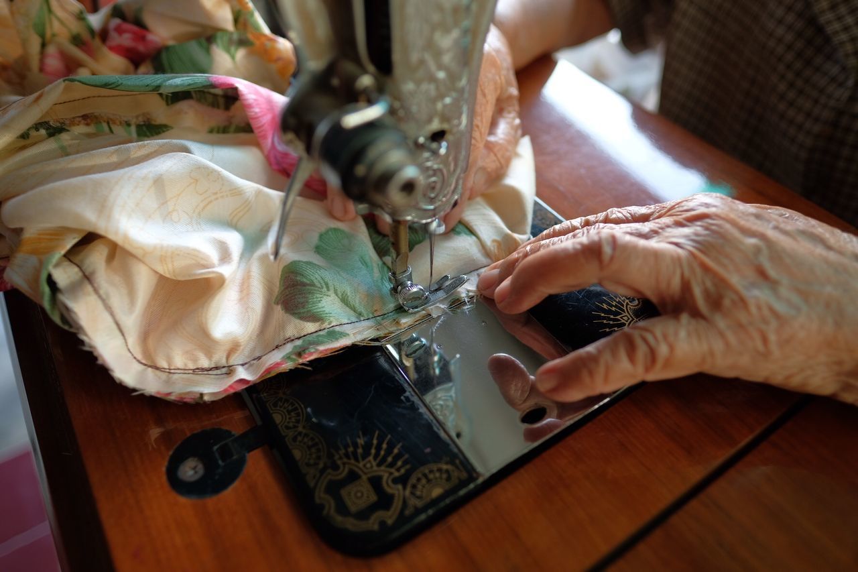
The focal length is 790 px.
<question>Need the presser foot's length. Give it in centimeters.</question>
<answer>3.1</answer>
<question>Find the distance between the presser foot and the camera. Give it in centimeters.</question>
<answer>32.7</answer>
